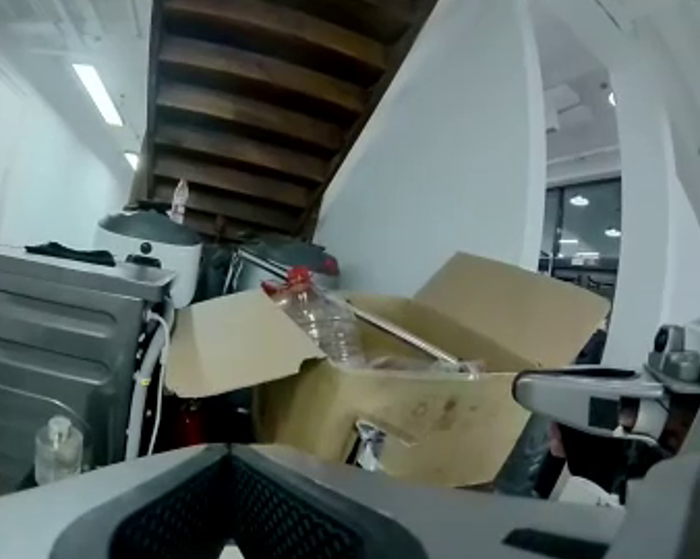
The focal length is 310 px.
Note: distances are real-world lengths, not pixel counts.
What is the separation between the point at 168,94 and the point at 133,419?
1.79 m

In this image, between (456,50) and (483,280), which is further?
(456,50)

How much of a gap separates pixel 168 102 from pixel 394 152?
1.33 metres

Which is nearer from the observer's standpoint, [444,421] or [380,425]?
[380,425]

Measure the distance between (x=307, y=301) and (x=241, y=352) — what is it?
334 mm

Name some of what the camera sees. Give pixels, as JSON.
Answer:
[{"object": "small clear bottle", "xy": [61, 444]}]

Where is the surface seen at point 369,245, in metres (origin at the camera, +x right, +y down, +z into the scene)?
(0.116, -0.197, 1.867)

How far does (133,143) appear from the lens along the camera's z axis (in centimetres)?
369.4

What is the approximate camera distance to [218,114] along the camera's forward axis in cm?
158.9

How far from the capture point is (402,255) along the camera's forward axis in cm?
157.7

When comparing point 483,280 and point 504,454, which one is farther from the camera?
point 483,280

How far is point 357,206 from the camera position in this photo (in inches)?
82.91

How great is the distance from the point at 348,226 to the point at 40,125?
3.02 m

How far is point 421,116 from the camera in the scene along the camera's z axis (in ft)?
5.24

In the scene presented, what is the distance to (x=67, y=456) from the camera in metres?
0.26

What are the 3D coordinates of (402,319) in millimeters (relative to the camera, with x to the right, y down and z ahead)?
(195, 145, 1184)

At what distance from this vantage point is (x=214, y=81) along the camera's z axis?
1.48 metres

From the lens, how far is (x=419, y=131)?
1.60m
